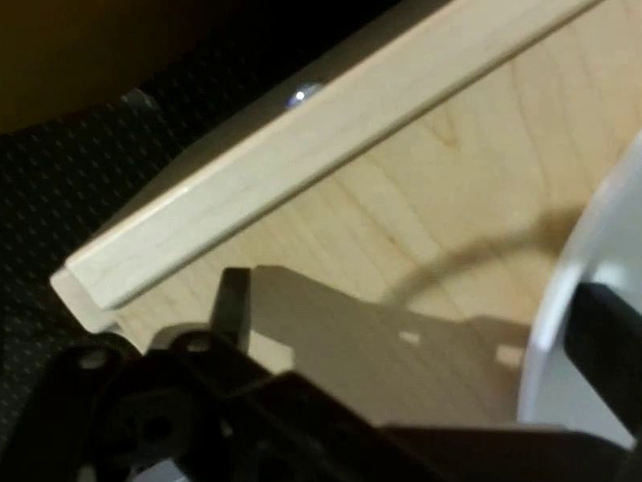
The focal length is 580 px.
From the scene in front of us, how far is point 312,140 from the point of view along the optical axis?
14.6 centimetres

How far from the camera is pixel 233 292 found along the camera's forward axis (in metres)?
0.138

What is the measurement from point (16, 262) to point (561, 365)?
953mm

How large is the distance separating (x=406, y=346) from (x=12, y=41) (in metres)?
0.210

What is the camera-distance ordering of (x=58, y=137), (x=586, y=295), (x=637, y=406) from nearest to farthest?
(x=637, y=406)
(x=586, y=295)
(x=58, y=137)

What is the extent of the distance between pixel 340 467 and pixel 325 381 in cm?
9.2

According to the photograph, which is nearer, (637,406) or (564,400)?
(637,406)

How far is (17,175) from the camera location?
886mm

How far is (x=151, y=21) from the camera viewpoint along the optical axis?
0.420 metres

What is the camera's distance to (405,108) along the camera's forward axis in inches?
5.68

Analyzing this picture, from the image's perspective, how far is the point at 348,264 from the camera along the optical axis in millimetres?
159

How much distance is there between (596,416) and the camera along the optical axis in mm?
167

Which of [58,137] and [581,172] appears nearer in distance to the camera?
[581,172]

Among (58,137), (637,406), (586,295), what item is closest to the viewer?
(637,406)

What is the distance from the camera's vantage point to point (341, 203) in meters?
0.153

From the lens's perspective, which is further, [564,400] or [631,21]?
[564,400]

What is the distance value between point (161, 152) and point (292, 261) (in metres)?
0.767

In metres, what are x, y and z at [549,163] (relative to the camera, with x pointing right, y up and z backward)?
(0.058, 0.020, -0.149)

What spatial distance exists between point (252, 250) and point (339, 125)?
0.041m

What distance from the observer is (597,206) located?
0.147 metres

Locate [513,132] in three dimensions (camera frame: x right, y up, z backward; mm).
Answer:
(48, 27, -147)

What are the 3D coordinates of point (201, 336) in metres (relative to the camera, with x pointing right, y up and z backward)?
(-0.024, -0.019, -0.116)

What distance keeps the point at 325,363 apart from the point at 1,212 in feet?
2.943
